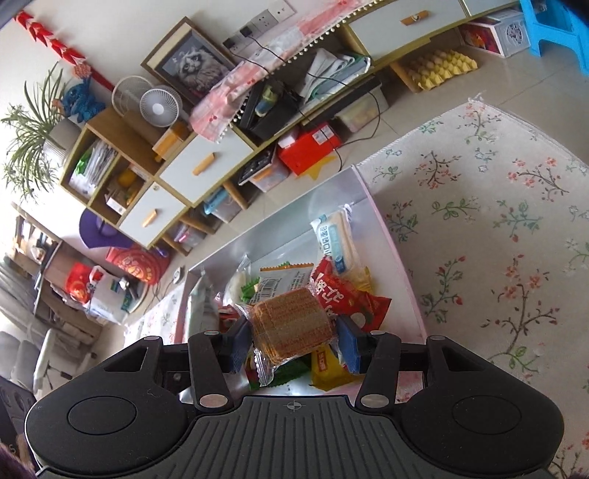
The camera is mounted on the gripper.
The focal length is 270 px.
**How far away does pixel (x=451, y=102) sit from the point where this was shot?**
72 centimeters

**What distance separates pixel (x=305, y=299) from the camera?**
14 centimeters

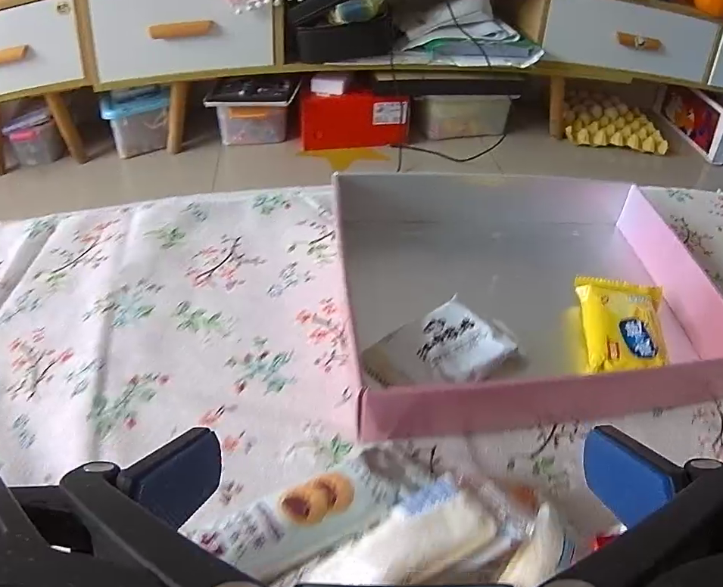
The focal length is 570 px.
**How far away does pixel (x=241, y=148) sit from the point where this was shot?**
118 centimeters

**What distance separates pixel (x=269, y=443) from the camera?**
29 centimeters

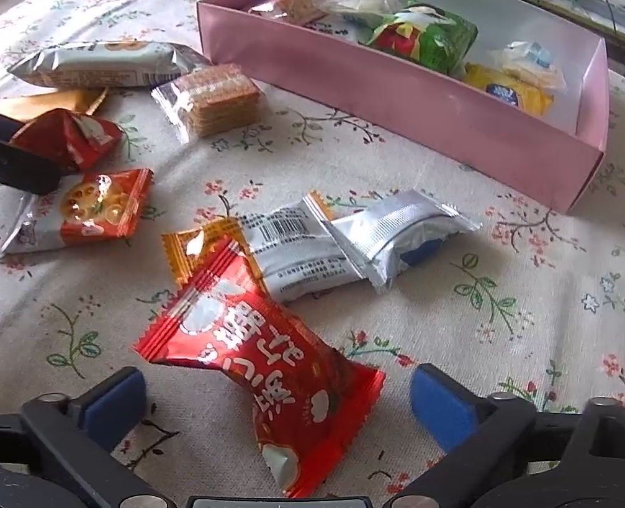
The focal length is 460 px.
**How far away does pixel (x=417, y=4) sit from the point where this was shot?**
28 centimeters

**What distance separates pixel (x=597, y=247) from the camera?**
21 centimeters

